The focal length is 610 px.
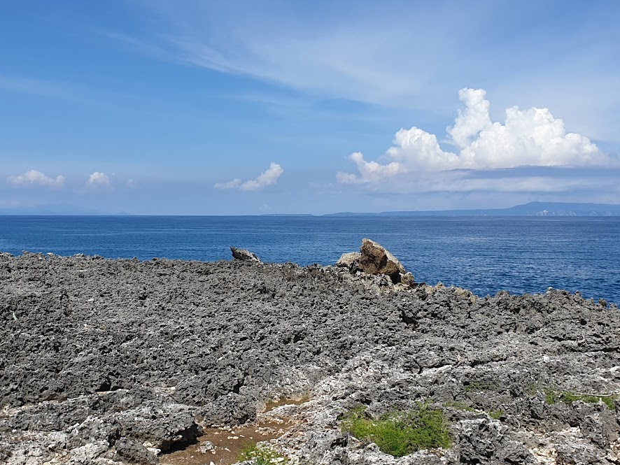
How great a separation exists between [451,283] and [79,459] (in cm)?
5064

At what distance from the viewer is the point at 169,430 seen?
13.1 m

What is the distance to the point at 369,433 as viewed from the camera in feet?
42.2

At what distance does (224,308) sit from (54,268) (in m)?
14.5

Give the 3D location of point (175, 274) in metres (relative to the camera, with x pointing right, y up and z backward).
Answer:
(-7.66, -2.42, -33.91)

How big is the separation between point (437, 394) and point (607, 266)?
75.1m

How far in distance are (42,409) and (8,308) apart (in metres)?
9.97

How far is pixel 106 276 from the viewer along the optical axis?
106ft

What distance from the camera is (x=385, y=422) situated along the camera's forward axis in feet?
43.8

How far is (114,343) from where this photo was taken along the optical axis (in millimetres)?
19221

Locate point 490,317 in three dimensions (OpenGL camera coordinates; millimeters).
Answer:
(6610, -3183, -23640)

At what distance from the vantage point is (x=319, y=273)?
34.6 metres

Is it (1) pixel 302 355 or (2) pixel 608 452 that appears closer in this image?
(2) pixel 608 452

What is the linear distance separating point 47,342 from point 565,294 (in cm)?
2127

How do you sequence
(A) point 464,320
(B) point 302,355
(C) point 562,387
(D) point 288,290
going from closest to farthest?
1. (C) point 562,387
2. (B) point 302,355
3. (A) point 464,320
4. (D) point 288,290

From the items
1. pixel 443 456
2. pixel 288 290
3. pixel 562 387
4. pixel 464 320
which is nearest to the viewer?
pixel 443 456

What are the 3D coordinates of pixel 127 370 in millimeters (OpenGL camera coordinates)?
(-5224, -3937, -16892)

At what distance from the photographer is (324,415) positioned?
47.1 feet

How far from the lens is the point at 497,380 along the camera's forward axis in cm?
1554

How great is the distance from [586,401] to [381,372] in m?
5.28

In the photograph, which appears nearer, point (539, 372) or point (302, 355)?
point (539, 372)

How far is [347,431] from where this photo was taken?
43.6 ft

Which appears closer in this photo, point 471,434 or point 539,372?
point 471,434
